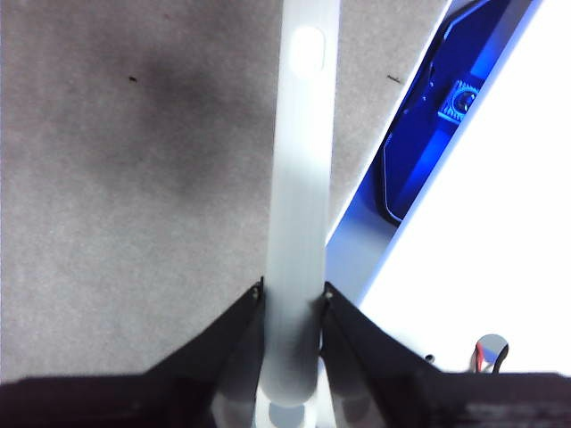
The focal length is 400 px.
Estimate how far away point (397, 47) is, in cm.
23.2
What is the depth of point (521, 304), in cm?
25.8
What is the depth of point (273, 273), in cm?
11.7
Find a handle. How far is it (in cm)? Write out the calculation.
Pixel: (299, 196)
Edges: (271, 200), (328, 204)
Span in pixels = √((328 − 271)² + (204 − 200)²) = 57 px
True span ≈ 1.7 cm
Depth = focal length × true span / span in pixels = 400 × 1.7 / 57 = 11.9 cm
